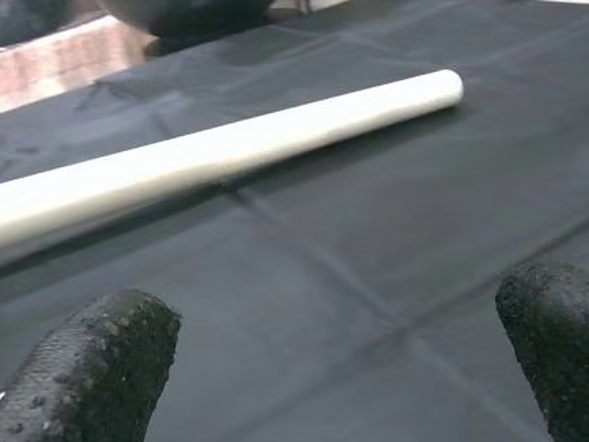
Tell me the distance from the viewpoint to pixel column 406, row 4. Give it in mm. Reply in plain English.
Looks like 749mm.

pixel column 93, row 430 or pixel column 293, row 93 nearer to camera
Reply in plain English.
Closer: pixel column 93, row 430

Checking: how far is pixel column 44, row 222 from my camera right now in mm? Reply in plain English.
About 338mm.

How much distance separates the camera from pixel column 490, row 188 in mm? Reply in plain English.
Somewhere near 329mm.

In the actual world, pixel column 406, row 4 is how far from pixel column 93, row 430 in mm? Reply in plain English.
Roughly 770mm.

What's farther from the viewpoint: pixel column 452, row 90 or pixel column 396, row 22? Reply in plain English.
Farther: pixel column 396, row 22

